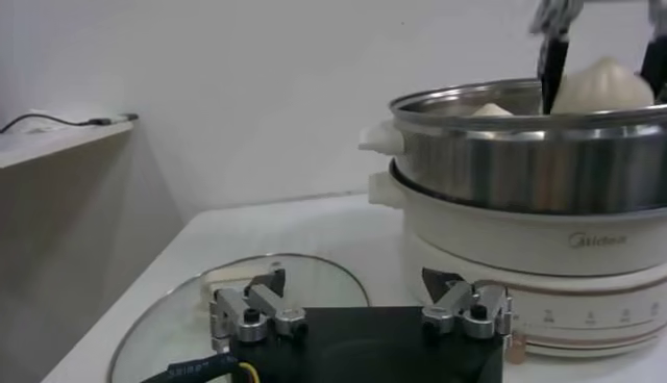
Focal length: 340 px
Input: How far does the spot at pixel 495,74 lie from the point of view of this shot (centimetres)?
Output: approx. 64.1 cm
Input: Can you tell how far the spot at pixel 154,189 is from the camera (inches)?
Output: approx. 28.9 in
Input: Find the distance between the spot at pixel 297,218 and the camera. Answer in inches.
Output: approx. 25.7 in
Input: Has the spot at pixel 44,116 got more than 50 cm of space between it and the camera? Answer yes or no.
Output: yes
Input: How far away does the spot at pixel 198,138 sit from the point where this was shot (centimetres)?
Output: approx. 69.6 cm
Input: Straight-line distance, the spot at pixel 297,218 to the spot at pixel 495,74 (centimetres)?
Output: approx. 46.2 cm
